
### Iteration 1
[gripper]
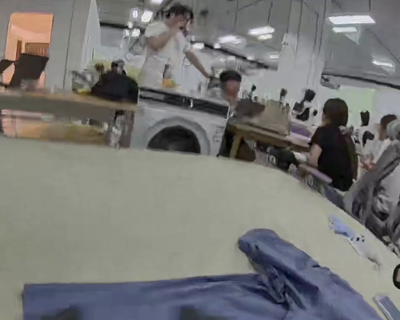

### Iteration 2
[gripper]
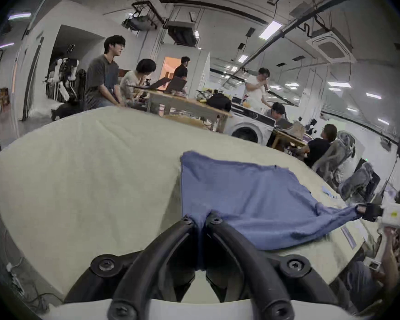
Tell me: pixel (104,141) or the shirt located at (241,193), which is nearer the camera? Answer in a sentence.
Of the two, pixel (104,141) and the shirt located at (241,193), the one nearest the camera is the shirt located at (241,193).
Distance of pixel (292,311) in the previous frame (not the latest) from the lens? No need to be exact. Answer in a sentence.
As far as I can tell, pixel (292,311) in the previous frame (not the latest) is 14 in from the camera.
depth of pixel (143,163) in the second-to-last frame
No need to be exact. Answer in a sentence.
Pixel (143,163) in the second-to-last frame lies at roughly 34 in from the camera.
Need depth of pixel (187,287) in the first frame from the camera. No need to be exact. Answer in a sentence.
The camera sees pixel (187,287) in the first frame at a depth of 13 in.
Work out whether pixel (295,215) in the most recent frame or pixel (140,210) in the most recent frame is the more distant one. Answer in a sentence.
Between pixel (295,215) in the most recent frame and pixel (140,210) in the most recent frame, the more distant from the lens is pixel (295,215) in the most recent frame.
